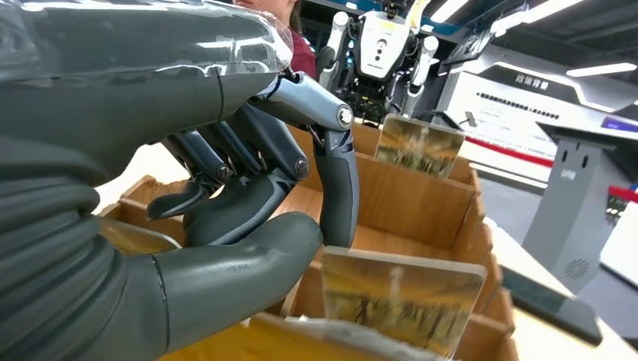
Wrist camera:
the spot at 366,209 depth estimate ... 24 centimeters.
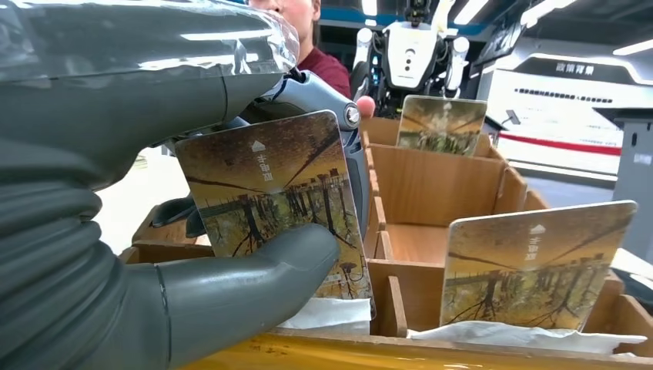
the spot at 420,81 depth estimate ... 183 centimeters.
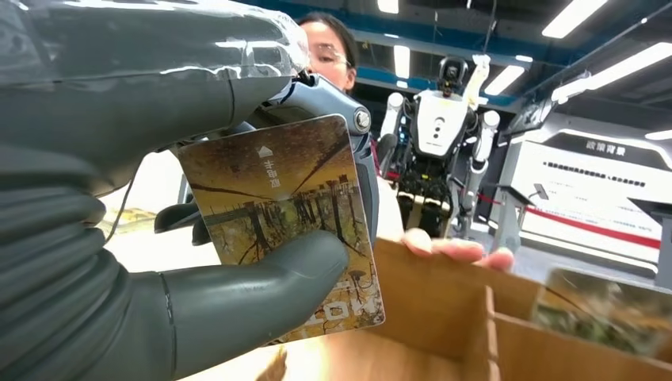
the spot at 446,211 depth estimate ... 217 centimeters.
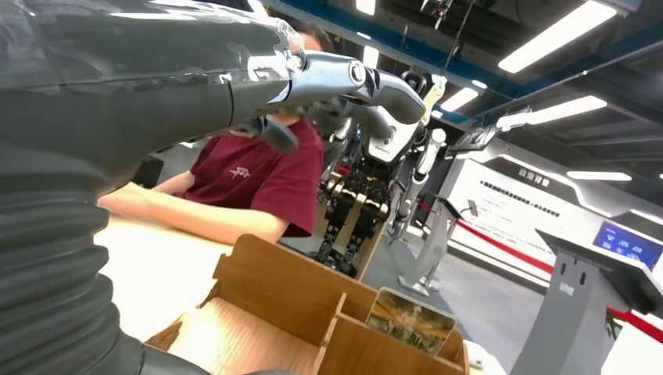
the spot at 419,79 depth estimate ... 201 centimeters.
